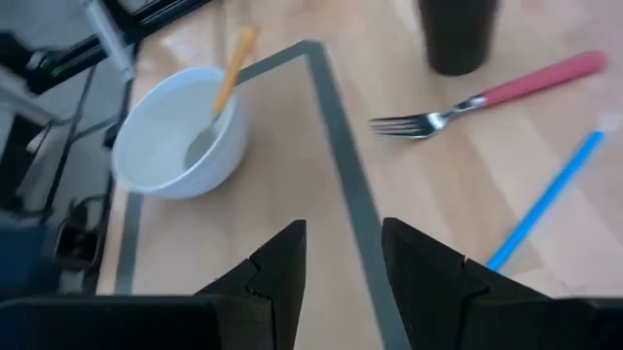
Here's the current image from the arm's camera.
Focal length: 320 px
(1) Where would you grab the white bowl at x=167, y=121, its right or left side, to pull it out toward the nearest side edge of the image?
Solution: left
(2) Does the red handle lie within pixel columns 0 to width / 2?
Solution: no
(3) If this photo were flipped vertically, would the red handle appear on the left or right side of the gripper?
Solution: right
